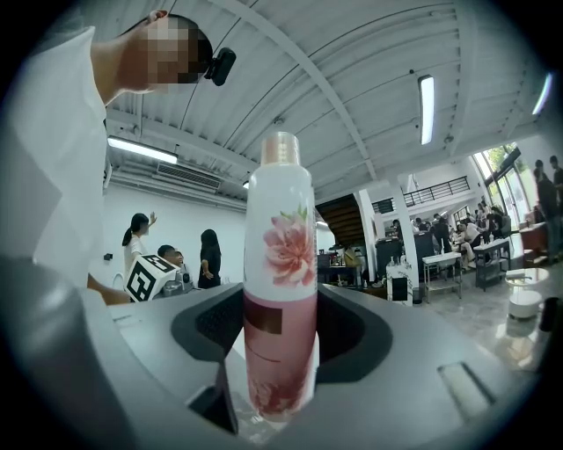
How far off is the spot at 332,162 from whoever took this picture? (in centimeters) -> 239.4 cm
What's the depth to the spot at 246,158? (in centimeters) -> 217.6 cm
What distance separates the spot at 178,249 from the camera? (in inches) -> 94.2 in
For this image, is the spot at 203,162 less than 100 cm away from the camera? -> No
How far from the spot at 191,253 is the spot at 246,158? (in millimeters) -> 2331 mm
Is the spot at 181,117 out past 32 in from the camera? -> Yes
